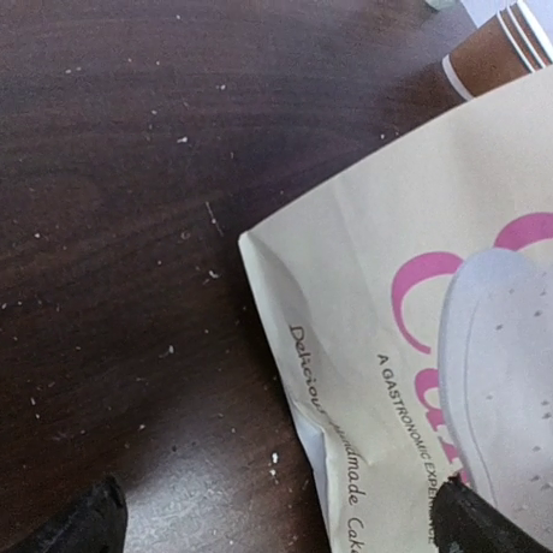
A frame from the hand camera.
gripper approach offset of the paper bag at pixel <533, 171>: 3.3 cm.
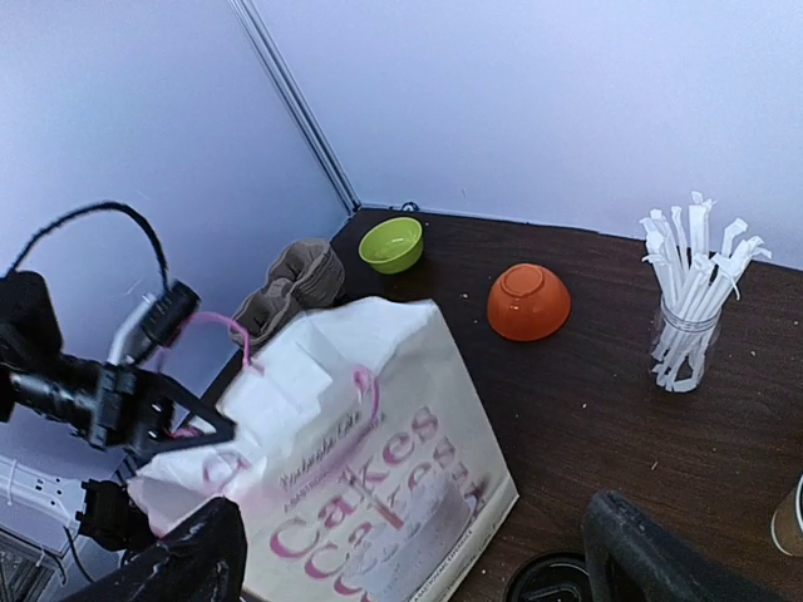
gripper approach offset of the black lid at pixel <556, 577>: 8.9 cm.
